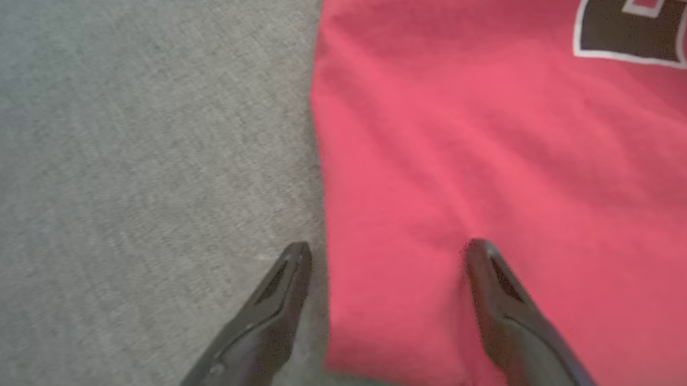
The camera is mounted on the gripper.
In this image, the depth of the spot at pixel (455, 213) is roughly 10.3 centimetres.
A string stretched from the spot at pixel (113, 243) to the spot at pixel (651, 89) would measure 17.1 centimetres.
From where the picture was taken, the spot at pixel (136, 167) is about 12.0 centimetres away.
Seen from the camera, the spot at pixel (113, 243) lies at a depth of 10.9 centimetres.
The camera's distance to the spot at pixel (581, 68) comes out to 12.4 centimetres.
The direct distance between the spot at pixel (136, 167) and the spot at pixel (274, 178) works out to 4.1 centimetres.
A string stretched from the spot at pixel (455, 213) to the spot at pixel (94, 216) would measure 10.0 centimetres.
